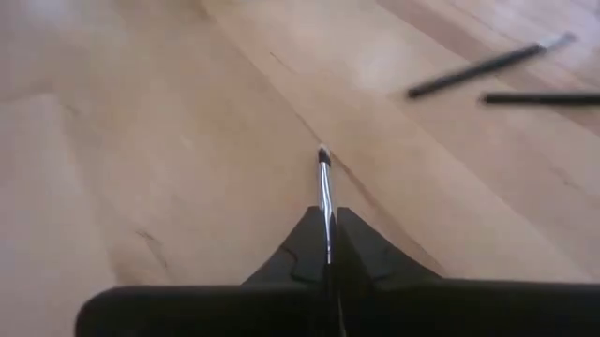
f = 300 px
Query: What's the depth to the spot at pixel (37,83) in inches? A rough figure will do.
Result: approximately 5 in
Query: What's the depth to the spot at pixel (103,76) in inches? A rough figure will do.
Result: approximately 6 in
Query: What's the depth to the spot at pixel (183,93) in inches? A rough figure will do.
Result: approximately 5 in
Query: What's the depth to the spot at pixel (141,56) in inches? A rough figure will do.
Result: approximately 6 in
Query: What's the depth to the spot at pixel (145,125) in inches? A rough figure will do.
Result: approximately 5 in
